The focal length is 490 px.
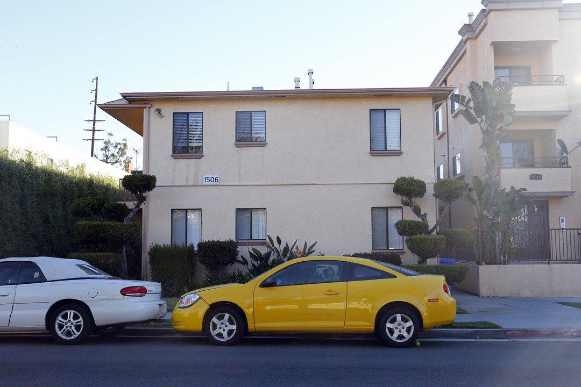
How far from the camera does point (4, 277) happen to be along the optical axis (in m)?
8.26

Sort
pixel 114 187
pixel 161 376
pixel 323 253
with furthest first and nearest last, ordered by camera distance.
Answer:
pixel 114 187
pixel 323 253
pixel 161 376

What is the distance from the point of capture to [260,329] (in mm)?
7871

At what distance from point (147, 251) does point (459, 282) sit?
932 cm

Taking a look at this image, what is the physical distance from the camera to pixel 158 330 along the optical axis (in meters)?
9.16

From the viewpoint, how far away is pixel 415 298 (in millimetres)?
7695

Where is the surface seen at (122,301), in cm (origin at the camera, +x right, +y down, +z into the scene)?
(-275, 176, 805)

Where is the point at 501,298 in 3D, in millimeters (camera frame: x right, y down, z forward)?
(5898, 2938, 13766)

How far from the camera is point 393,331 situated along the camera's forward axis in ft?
25.4

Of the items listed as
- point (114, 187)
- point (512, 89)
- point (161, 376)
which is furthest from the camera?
point (114, 187)

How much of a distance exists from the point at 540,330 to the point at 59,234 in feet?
52.4

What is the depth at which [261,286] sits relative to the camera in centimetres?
796

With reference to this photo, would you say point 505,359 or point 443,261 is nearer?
point 505,359

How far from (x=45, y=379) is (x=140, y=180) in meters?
8.70

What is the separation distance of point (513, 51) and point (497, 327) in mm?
14521

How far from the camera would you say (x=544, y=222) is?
62.3 ft

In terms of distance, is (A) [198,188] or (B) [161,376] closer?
(B) [161,376]

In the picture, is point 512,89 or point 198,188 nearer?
point 198,188

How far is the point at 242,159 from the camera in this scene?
51.6 ft

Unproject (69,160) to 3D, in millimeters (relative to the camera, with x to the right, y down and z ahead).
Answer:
(-10226, -1528, 22766)

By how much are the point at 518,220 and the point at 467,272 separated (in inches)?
247

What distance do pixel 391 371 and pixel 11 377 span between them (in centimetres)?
468

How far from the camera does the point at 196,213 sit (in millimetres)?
15688
